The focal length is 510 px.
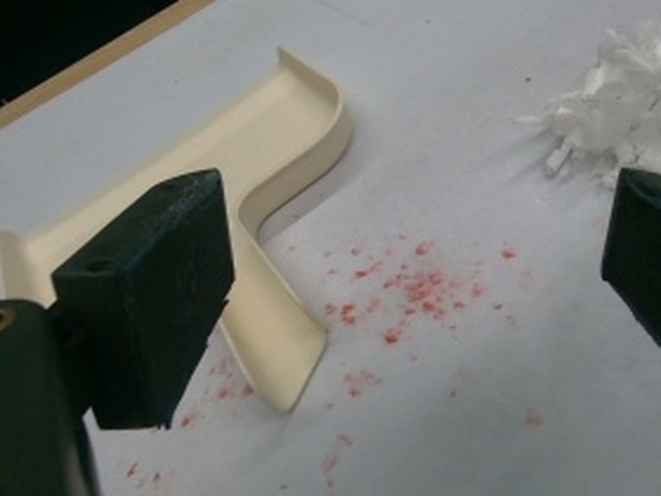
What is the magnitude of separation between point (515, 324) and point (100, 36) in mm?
1765

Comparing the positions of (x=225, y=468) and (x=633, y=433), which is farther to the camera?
(x=225, y=468)

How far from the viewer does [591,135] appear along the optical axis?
7.27 inches

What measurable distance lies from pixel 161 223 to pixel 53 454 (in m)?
0.040

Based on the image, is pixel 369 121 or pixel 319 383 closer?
pixel 319 383

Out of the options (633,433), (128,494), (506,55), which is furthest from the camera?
(506,55)

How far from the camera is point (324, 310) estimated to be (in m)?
0.191

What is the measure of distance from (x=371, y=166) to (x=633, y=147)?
107 millimetres

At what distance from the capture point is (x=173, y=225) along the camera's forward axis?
0.086 m

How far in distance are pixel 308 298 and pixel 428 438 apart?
7.1cm

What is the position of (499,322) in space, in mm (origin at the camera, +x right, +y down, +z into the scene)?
(55, 24, 163)

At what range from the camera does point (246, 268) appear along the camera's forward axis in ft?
0.666

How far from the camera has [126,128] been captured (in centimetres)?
32.8

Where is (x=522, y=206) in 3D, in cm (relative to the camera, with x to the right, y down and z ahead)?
(7.2, -1.5, 18.6)

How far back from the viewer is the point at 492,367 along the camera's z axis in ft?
0.510

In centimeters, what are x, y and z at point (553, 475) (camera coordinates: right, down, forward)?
(6.0, 6.1, 13.2)

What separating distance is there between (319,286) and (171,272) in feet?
0.382

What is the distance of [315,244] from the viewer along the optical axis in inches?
8.37

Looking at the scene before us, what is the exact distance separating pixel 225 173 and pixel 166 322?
18.7 cm

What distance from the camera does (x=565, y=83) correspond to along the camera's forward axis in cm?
21.5

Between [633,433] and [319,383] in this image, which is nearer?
[633,433]

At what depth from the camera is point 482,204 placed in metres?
0.193

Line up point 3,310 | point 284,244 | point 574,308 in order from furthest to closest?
point 284,244, point 574,308, point 3,310
